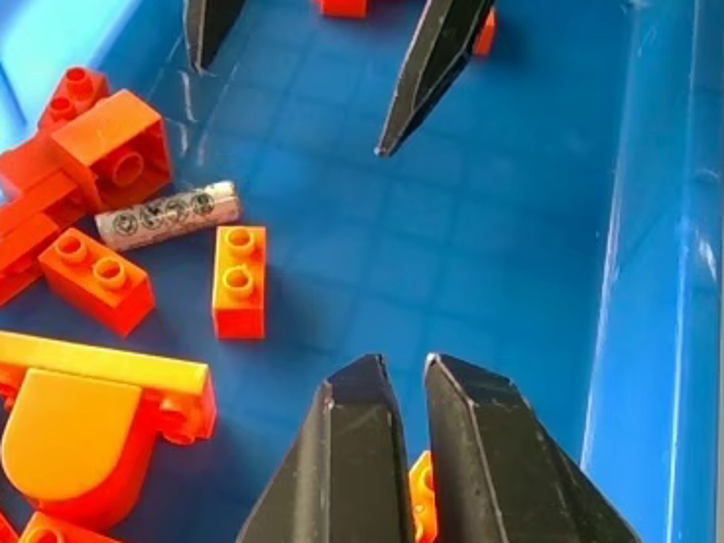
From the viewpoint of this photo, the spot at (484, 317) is 24.4 cm away.
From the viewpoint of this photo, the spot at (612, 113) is 29.9 cm away.
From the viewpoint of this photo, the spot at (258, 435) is 21.6 cm away.
